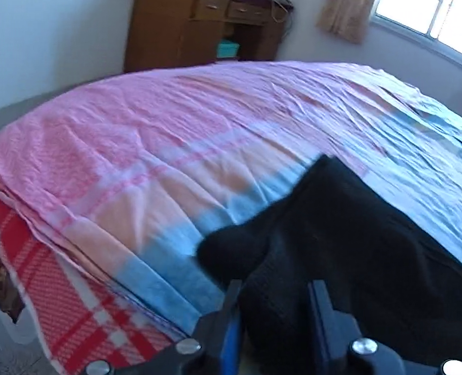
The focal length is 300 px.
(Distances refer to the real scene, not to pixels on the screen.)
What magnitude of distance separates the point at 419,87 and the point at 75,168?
2.38 m

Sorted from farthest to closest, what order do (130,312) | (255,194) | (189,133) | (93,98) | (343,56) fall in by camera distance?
(343,56) → (93,98) → (189,133) → (255,194) → (130,312)

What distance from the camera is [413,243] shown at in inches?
5.76

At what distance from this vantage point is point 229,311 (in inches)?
3.68

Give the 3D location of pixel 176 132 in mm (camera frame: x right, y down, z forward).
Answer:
(-48, -48, 259)

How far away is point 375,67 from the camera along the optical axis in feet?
6.61

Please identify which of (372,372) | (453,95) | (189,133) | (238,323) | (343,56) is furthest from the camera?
(343,56)

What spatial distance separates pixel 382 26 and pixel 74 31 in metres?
2.15

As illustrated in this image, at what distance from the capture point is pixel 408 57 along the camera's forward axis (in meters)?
1.84

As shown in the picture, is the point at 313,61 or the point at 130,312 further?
the point at 313,61

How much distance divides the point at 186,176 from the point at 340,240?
114 mm

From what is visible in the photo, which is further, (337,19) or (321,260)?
(337,19)

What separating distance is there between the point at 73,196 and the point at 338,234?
0.16m

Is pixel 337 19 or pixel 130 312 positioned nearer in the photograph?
pixel 130 312

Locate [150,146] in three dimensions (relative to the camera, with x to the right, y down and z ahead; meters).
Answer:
(-0.065, -0.033, 0.233)

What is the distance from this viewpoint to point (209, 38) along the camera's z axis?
1.71 metres

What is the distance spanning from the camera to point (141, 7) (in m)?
1.65

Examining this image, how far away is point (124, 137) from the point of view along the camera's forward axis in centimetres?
23.7

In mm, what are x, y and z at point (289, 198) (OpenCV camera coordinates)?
(35, 7, 175)

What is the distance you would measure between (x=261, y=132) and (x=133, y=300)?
214 mm

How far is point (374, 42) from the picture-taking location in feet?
6.41

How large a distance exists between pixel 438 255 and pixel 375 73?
1.22 metres

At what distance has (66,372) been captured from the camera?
106 mm
